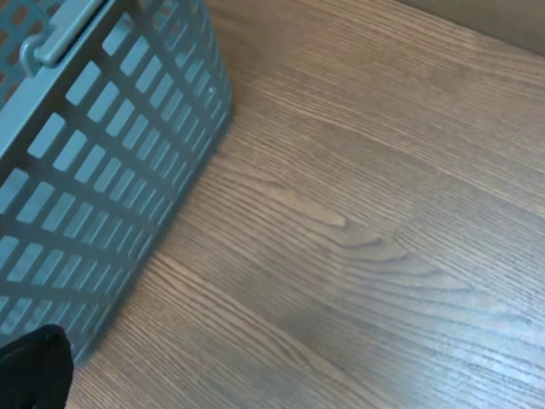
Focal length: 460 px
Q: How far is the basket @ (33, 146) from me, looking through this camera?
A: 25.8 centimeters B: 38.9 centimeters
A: A
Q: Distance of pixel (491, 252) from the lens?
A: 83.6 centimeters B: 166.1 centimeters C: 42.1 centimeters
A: C
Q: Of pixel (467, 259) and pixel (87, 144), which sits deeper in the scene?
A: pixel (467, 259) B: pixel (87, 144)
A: A
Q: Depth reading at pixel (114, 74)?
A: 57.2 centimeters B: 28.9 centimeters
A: B
